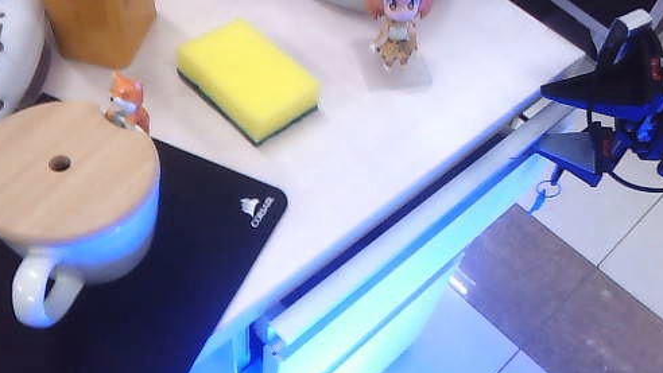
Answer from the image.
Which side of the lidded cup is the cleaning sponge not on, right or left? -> left
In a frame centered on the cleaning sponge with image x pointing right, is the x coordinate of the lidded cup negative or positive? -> negative
